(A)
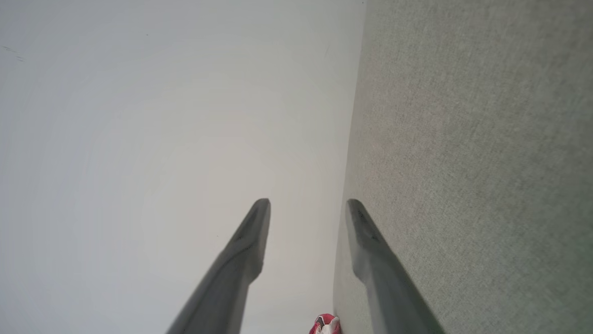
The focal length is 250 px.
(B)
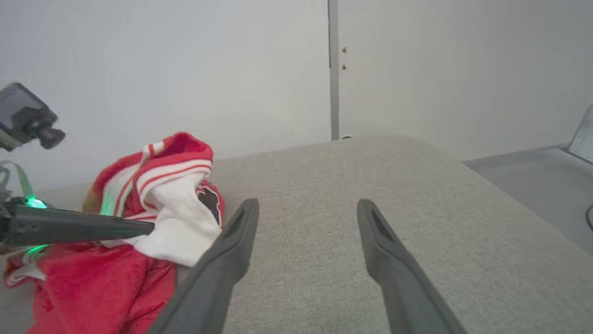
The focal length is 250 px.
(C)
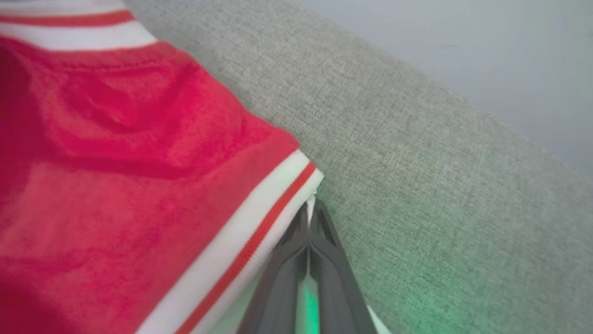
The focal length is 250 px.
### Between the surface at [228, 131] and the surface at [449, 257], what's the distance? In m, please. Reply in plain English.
Going straight from the surface at [228, 131] to the surface at [449, 257] covers 0.100 m.

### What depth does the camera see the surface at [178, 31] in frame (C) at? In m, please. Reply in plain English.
Along the camera's viewing axis, the surface at [178, 31] in frame (C) is 0.125 m out.

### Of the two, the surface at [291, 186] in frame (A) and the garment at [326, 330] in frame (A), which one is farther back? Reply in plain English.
Between the surface at [291, 186] in frame (A) and the garment at [326, 330] in frame (A), the greater distance from the camera belongs to the surface at [291, 186] in frame (A).

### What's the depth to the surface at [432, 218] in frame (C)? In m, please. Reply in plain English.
From the look of it, the surface at [432, 218] in frame (C) is 0.102 m from the camera.

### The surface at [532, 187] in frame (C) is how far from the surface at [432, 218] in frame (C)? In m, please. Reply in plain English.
The 3D distance between the surface at [432, 218] in frame (C) and the surface at [532, 187] in frame (C) comes to 0.057 m.

